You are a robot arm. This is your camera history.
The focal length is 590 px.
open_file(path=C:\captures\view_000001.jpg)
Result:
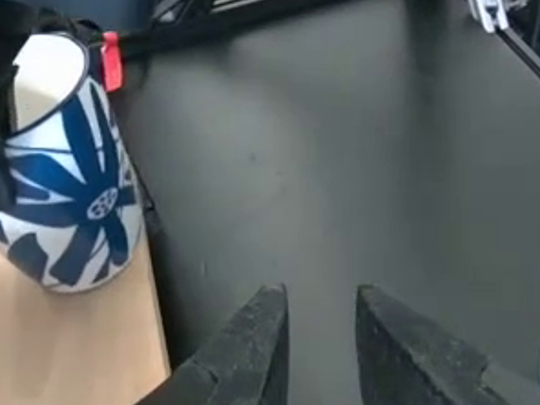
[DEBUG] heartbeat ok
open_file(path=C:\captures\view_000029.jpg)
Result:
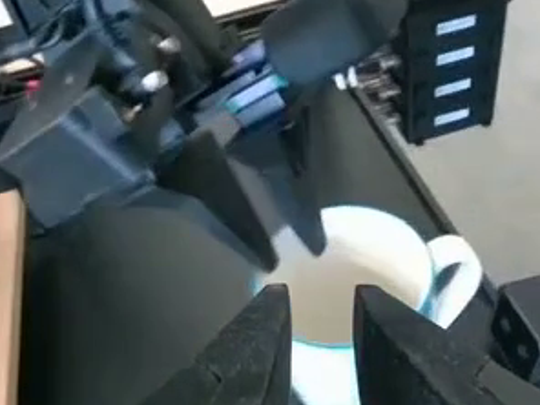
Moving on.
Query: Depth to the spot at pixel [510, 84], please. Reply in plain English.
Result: I'd say 189 centimetres.
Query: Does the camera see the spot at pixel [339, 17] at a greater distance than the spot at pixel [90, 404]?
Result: No.
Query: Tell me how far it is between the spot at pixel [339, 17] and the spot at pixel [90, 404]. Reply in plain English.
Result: Looks like 28 centimetres.
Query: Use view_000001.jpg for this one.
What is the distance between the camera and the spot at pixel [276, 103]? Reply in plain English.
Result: I'd estimate 45 centimetres.
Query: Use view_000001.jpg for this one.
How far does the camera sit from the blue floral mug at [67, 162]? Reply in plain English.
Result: Roughly 25 centimetres from the viewpoint.
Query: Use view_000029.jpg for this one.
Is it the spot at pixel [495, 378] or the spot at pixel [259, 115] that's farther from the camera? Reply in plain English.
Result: It would be the spot at pixel [259, 115].
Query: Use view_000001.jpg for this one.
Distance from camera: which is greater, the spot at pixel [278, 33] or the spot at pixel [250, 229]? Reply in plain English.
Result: The spot at pixel [278, 33] is more distant.
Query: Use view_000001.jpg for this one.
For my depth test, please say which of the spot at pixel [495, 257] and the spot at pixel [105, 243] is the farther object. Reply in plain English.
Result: The more distant is the spot at pixel [495, 257].
